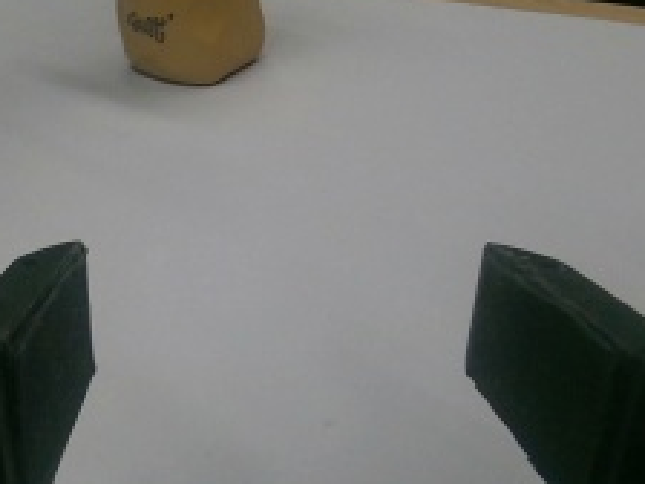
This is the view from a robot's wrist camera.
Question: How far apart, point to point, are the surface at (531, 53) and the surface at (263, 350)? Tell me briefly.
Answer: Straight line: 25.0 cm.

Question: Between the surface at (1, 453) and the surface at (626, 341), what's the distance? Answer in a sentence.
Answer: It's about 7.3 cm.

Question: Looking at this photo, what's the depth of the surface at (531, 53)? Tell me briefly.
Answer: Roughly 35.8 cm.

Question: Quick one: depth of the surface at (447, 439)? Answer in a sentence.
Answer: I'd estimate 16.5 cm.

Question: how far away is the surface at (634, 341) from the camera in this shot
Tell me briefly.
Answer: Looks like 7.8 cm.

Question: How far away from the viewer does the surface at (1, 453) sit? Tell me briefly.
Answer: Roughly 6.6 cm from the viewpoint.

